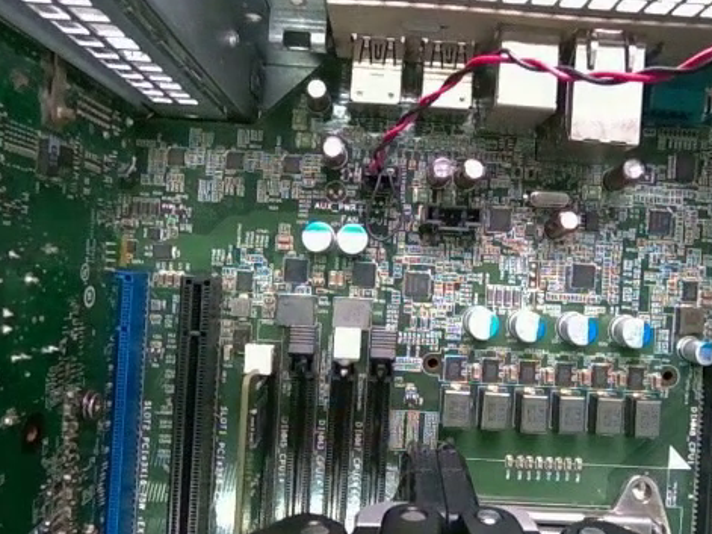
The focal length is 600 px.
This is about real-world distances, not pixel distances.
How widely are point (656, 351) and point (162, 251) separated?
13.9 centimetres

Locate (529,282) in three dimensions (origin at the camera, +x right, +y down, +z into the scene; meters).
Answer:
(0.048, 0.004, 0.163)

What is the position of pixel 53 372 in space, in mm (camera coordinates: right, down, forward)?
(-62, 22, 126)

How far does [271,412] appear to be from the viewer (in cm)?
16.1

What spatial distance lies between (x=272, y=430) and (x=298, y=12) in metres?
0.105

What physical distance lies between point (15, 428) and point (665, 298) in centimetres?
15.8

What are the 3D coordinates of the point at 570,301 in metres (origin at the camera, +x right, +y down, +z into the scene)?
(0.059, 0.010, 0.162)

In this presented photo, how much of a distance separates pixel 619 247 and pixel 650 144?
0.100ft

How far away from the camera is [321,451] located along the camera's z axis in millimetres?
162

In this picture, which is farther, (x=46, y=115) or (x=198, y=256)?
(x=198, y=256)

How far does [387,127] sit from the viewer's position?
6.44 inches

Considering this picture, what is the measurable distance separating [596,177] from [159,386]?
0.133 meters

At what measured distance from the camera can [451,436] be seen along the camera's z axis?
163 millimetres

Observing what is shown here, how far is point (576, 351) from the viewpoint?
0.532 ft

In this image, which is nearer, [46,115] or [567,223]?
[46,115]

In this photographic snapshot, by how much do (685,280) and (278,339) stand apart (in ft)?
0.374

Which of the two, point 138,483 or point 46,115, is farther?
point 138,483

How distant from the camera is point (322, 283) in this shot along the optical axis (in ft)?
0.540

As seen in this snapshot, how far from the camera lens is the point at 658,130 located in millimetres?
162

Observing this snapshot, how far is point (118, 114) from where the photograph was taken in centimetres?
14.7

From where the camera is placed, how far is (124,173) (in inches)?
6.11
